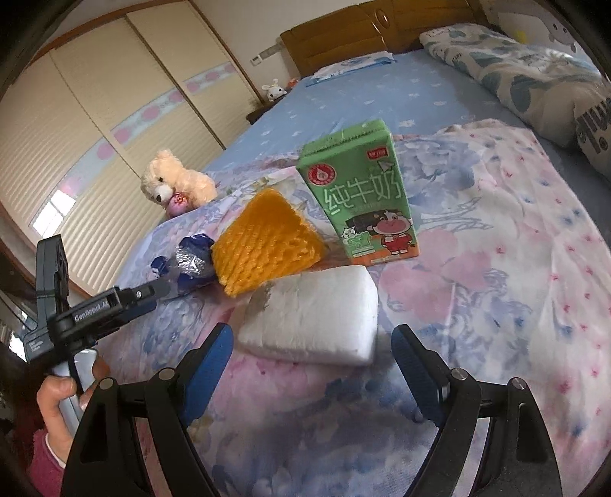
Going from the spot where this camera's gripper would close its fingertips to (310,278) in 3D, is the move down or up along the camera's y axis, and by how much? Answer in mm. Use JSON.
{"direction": "up", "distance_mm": 28}

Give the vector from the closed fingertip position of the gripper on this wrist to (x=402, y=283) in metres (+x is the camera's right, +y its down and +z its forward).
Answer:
(0.054, -0.024, 0.006)

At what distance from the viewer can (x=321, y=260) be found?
178 millimetres

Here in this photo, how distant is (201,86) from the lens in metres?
1.411

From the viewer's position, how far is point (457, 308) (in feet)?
0.357

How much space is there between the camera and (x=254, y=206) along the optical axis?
160mm

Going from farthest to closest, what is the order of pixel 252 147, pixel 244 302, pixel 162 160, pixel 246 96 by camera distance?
pixel 246 96 → pixel 252 147 → pixel 162 160 → pixel 244 302

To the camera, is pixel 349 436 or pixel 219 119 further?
pixel 219 119

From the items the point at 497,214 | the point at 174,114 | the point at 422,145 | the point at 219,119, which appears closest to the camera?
the point at 497,214

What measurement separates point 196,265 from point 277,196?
107 mm

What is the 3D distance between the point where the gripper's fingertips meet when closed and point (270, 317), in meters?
0.025

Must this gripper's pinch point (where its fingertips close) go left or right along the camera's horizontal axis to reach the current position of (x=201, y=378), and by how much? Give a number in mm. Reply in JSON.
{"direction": "left", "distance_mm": 43}

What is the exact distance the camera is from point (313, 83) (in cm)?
129.2

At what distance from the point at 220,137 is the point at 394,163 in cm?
202.7

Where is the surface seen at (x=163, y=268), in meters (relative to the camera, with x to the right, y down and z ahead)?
(-0.155, 0.006, 0.213)

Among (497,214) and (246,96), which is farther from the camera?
(246,96)

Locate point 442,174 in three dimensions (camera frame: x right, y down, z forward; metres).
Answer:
(0.116, -0.078, 0.174)

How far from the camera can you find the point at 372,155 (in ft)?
0.318

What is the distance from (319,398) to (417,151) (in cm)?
23.7

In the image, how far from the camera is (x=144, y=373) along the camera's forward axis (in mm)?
194

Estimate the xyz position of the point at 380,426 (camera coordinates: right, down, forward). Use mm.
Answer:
(34, 80, 91)

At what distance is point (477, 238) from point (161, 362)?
0.970ft

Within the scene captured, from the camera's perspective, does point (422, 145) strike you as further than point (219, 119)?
No

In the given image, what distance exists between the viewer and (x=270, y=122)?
956mm

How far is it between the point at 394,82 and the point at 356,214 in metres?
0.931

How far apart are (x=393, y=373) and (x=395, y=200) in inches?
3.51

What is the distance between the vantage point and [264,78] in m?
1.781
